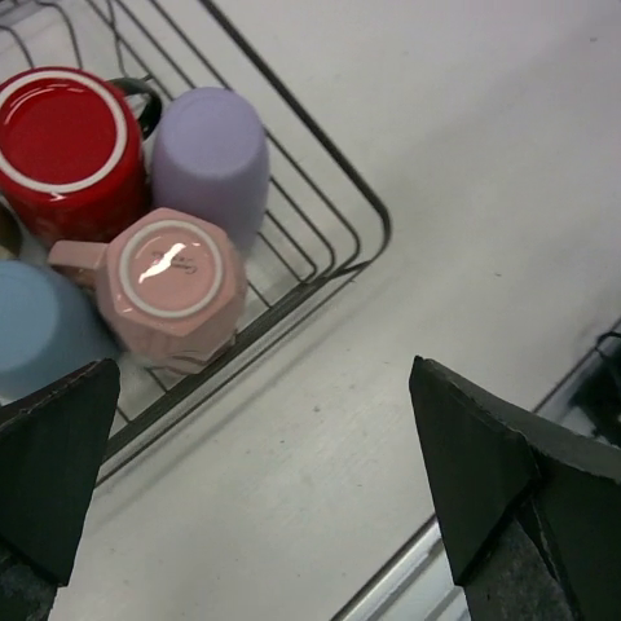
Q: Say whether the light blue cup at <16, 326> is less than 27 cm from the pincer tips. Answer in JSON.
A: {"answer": true}
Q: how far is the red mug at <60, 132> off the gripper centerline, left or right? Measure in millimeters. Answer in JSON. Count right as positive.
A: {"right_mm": -111}
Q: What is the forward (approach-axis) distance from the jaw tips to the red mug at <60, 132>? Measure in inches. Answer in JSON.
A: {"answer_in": 6.6}
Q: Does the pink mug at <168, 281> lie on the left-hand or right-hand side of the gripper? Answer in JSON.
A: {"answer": "left"}
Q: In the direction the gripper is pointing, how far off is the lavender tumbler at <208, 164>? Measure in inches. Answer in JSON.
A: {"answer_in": 5.6}
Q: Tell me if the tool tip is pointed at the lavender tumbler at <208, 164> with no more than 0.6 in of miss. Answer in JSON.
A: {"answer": false}
